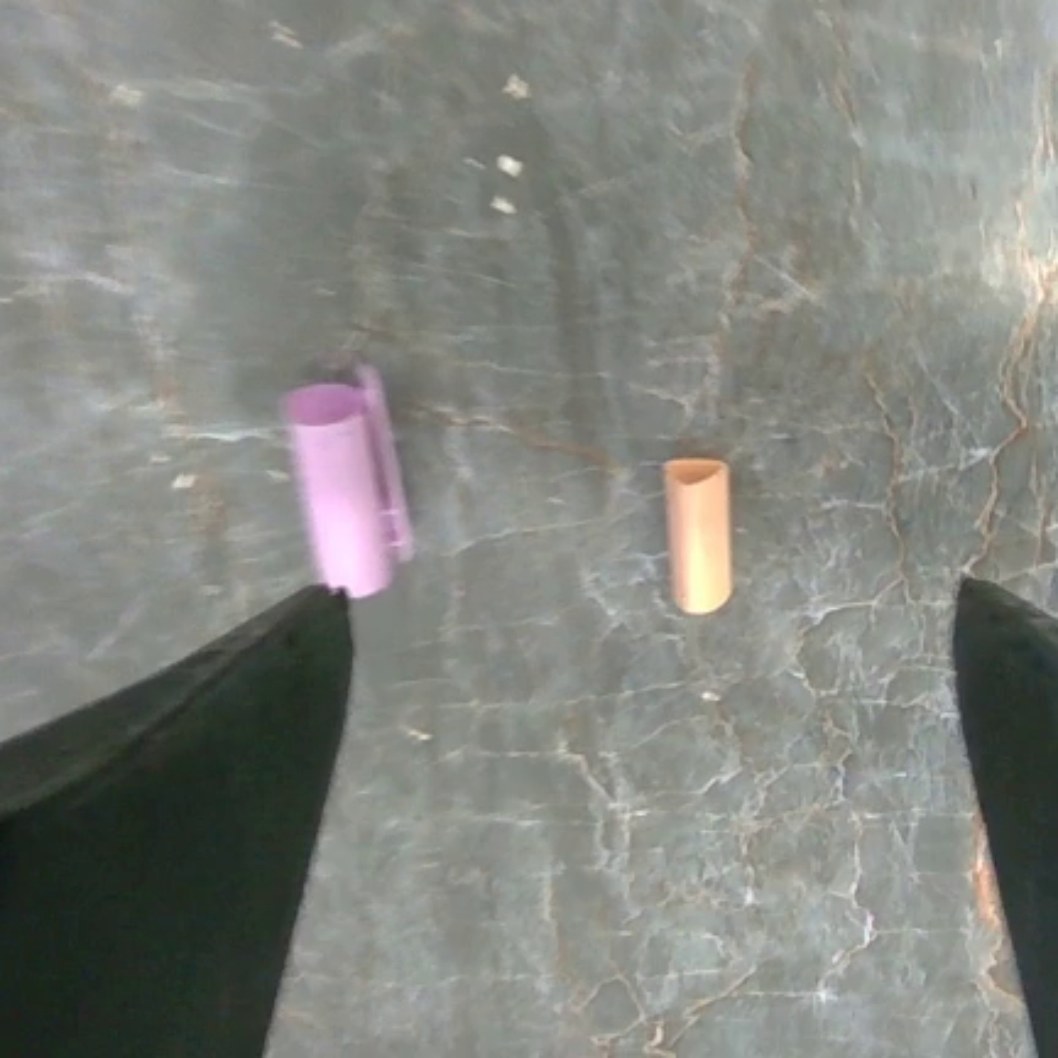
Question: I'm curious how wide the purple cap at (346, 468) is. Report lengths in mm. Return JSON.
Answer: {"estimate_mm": 19}

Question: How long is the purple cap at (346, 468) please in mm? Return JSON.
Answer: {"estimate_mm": 42}

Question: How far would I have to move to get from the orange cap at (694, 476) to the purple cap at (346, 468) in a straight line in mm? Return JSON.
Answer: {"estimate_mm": 68}

